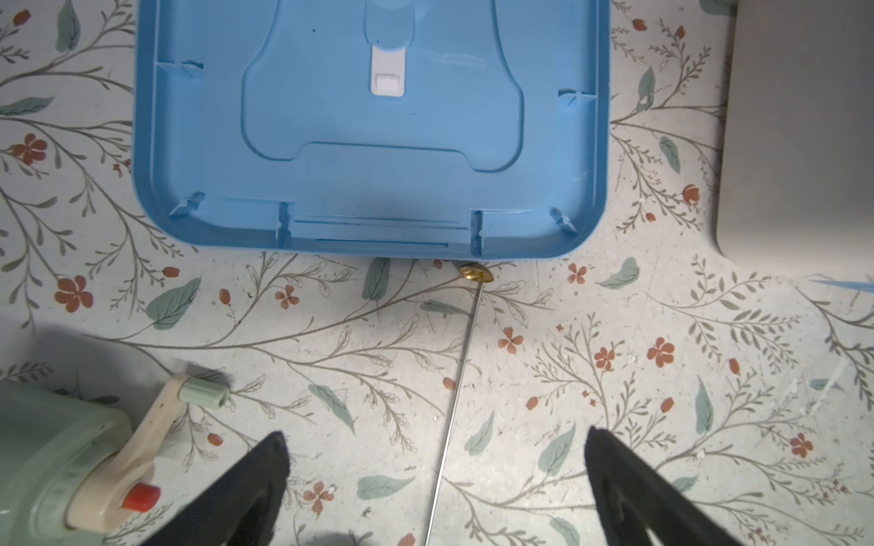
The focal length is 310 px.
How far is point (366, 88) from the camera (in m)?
0.172
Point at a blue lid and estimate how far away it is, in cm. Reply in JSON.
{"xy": [378, 142], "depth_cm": 17.2}
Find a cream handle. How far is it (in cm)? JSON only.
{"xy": [100, 493], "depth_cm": 12.5}
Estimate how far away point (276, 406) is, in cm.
16.7
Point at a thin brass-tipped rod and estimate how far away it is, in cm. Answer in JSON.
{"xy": [464, 361], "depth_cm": 17.5}
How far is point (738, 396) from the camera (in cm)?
18.7
